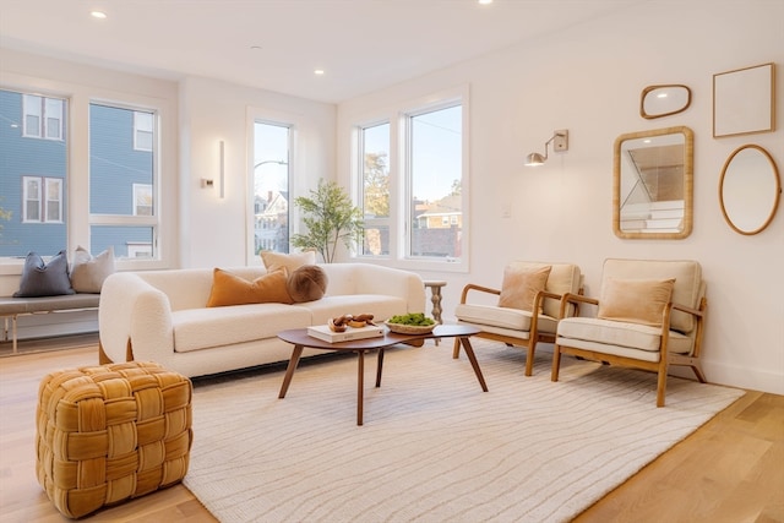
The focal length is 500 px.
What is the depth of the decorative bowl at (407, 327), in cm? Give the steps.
Edges: (387, 327), (433, 330)
Actual size ≈ 27.2 cm
Apparent size = √((433 - 387)² + (330 - 327)²) = 46 px
Depth = focal length · actual size / apparent size = 500 · 27.2 / 46 = 295.7 cm
